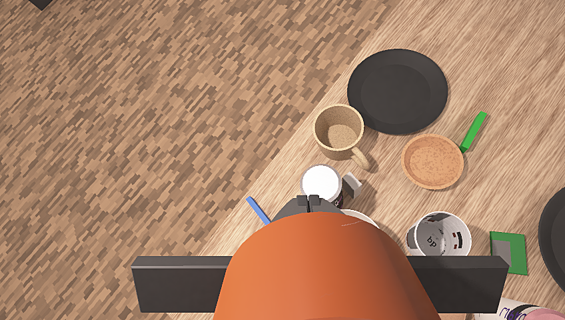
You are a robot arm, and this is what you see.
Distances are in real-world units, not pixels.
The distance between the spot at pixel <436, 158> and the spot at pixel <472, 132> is 6.4 cm.
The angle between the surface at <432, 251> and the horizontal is 0°.
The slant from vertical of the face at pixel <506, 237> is 90°.
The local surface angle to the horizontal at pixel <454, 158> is 54°.
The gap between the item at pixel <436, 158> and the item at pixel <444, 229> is 4.7 cm.
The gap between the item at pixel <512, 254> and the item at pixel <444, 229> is 6.0 cm.
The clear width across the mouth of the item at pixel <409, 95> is 16.1 cm.
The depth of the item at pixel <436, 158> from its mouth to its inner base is 1.6 cm.
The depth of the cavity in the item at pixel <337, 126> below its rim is 6.3 cm.
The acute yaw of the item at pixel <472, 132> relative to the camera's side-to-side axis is 57°.
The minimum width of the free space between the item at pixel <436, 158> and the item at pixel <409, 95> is 1.2 cm.
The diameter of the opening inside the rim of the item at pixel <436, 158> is 8.0 cm.
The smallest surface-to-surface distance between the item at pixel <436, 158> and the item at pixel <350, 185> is 7.2 cm.
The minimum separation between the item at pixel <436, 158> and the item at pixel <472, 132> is 0.5 cm.
